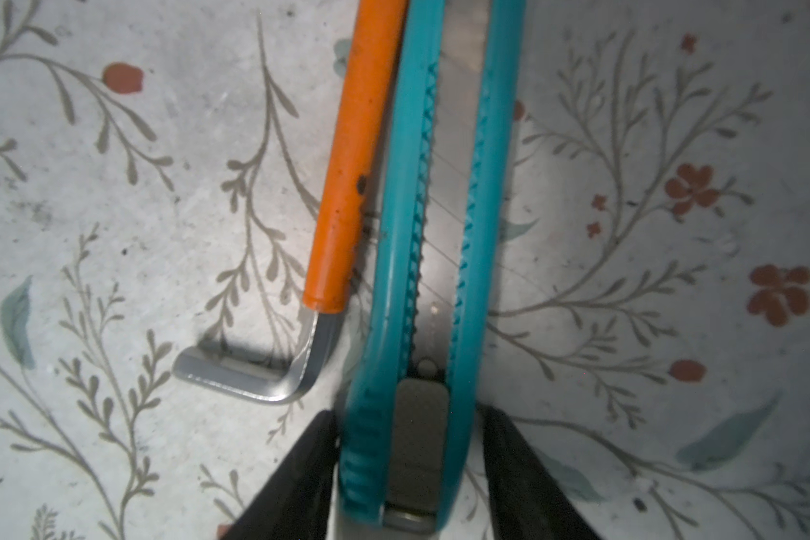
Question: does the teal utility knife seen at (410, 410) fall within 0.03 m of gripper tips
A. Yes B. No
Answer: A.

